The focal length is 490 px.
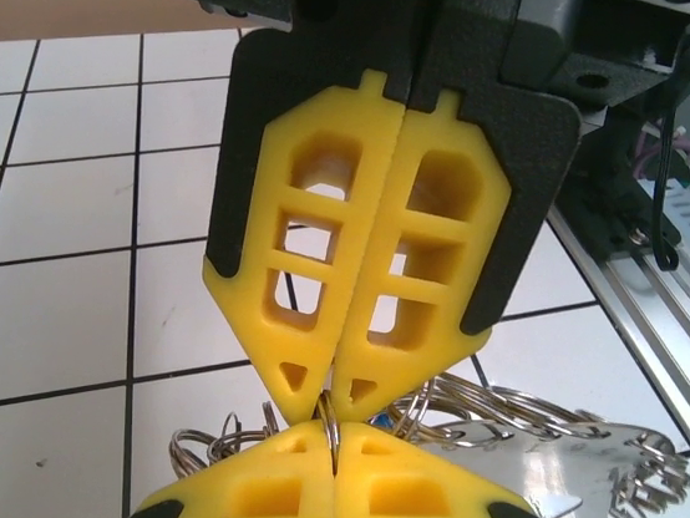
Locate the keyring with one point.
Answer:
(331, 422)

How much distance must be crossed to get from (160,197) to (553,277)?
287 millimetres

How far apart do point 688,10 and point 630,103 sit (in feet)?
0.925

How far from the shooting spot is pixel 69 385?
268 mm

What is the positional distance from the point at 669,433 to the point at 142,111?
0.449 m

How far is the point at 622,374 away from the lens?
29.9 centimetres

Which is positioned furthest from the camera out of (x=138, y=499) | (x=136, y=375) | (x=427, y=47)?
(x=136, y=375)

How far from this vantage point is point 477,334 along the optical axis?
8.6 centimetres

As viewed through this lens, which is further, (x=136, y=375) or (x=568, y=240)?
(x=568, y=240)

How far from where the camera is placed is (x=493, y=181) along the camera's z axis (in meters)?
0.078

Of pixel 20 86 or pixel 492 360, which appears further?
pixel 20 86

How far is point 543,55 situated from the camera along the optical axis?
7.2 centimetres

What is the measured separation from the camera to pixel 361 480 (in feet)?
0.229

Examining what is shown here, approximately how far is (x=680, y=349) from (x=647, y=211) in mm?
110

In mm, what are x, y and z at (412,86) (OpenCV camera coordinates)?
(10, -26, 74)

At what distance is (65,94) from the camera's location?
0.433 metres

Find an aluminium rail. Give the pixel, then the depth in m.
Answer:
(668,303), 0.335 m

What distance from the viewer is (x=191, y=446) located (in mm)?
253

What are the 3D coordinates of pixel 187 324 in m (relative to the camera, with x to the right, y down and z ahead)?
(-0.097, 0.040, 0.298)
